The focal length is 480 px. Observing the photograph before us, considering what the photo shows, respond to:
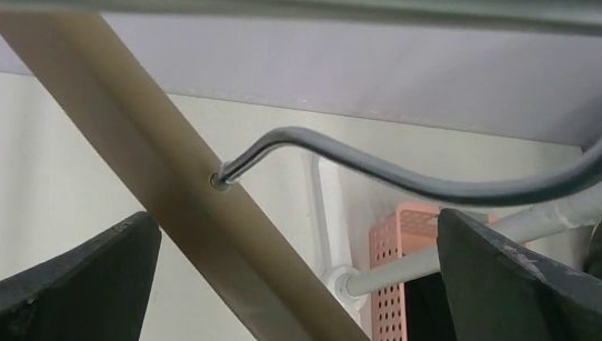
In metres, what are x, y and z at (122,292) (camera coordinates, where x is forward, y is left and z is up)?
(0.121, 0.045, -0.031)

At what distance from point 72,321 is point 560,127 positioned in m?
0.87

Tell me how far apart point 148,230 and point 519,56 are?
0.59 m

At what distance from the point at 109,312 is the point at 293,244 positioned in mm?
497

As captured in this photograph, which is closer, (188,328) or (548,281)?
(548,281)

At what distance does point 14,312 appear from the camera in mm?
79

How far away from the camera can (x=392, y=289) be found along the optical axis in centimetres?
57.2

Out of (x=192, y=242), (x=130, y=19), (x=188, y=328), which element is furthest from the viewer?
(x=188, y=328)

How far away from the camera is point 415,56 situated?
588 mm

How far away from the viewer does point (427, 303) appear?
0.58 m

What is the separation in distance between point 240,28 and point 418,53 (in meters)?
0.22

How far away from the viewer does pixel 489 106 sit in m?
0.72

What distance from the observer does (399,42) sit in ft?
1.84

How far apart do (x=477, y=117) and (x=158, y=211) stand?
70.5 cm

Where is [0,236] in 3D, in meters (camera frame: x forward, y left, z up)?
(0.488, 0.305, -0.066)

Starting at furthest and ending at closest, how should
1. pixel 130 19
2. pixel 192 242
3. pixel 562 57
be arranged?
pixel 562 57, pixel 130 19, pixel 192 242

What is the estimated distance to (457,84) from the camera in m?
0.66

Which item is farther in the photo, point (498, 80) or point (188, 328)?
point (498, 80)

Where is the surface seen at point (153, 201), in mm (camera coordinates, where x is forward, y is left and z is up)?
(137, 42, -9)

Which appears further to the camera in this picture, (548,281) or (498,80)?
(498,80)

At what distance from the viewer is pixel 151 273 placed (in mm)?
142

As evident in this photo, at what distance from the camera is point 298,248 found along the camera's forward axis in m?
0.61

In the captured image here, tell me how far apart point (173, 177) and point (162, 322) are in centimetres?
43.4
